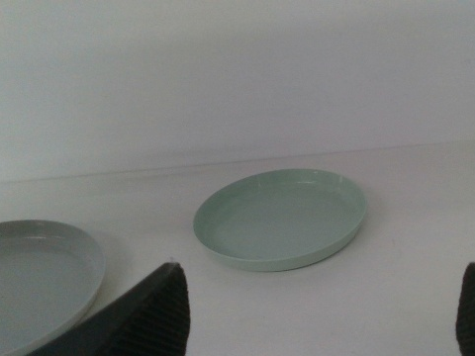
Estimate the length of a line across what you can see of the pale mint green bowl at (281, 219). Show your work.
Physical size ~ 17.8 cm
Edge pixels: (194, 220), (362, 220)
Apparent size = 362 - 194 = 168 px
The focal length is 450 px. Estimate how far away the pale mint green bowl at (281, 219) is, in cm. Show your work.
Depth = focal length * physical size / apparent size = 450 * 17.8 / 168 = 47.7 cm
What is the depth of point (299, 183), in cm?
54.6
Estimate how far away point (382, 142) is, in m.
0.63
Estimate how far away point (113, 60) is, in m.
0.59
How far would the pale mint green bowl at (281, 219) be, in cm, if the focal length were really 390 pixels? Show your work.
Depth = focal length * physical size / apparent size = 390 * 17.8 / 168 = 41.3 cm
